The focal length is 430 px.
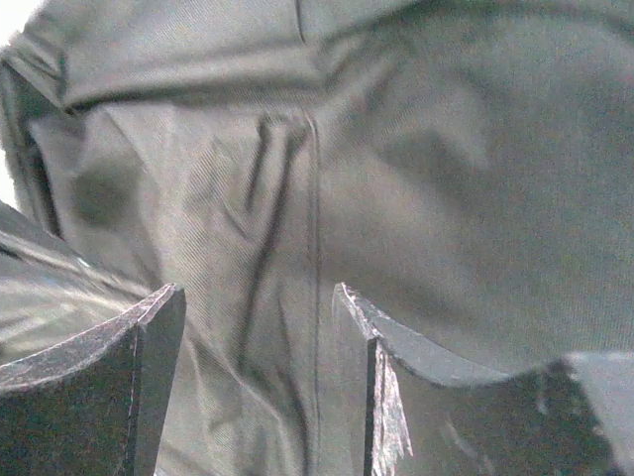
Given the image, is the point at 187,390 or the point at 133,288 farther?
the point at 187,390

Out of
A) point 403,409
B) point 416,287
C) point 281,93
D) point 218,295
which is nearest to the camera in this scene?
point 403,409

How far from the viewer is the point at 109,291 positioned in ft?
0.548

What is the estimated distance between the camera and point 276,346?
0.224m

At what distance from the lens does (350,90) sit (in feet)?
0.592

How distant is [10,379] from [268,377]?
17.6cm

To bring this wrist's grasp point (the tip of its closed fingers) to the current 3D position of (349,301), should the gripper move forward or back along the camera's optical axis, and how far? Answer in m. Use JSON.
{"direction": "back", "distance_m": 0.027}

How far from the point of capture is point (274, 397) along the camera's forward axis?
0.227 metres

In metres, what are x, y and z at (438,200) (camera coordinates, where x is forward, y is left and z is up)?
(0.173, -0.047, 0.014)

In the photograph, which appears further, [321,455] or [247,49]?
[321,455]

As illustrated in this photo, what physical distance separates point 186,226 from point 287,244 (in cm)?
5.5

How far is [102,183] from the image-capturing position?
0.259m

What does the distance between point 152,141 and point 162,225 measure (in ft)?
0.157

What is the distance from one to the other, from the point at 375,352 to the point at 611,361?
0.055 metres

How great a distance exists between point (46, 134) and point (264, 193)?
0.139 metres

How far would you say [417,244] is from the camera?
0.174 metres

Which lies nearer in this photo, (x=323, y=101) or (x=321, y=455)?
(x=323, y=101)

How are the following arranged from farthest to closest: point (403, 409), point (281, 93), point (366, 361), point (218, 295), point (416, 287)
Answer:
point (218, 295)
point (281, 93)
point (416, 287)
point (366, 361)
point (403, 409)

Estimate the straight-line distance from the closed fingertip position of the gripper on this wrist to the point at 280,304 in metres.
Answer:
0.075

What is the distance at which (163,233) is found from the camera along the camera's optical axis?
9.28 inches

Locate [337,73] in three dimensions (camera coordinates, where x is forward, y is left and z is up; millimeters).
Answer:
(182, -8, 69)

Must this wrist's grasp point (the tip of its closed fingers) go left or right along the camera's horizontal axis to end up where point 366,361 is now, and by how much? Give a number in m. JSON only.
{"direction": "right", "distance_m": 0.032}

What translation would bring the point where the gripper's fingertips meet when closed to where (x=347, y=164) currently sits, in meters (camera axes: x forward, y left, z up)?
(0.040, -0.034, 0.051)

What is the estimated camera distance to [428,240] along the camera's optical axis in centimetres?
17.3

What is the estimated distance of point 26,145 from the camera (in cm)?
24.3

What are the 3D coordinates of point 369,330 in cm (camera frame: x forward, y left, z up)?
(9.8, -1.2, -2.1)

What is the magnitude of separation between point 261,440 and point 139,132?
0.612 feet
